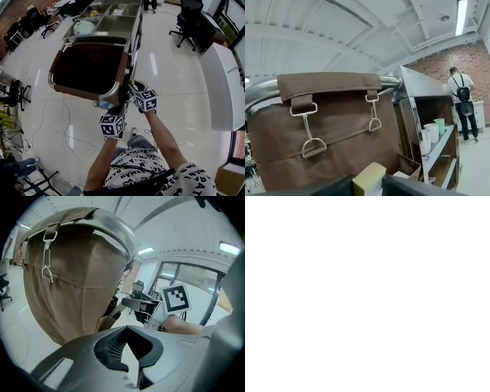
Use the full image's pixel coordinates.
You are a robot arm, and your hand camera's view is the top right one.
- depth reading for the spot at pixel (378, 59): 353.8 cm.
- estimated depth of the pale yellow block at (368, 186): 7.5 cm.
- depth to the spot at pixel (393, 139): 19.6 cm.
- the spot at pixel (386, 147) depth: 17.8 cm.
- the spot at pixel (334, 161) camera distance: 11.3 cm.
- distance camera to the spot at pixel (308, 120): 10.9 cm.
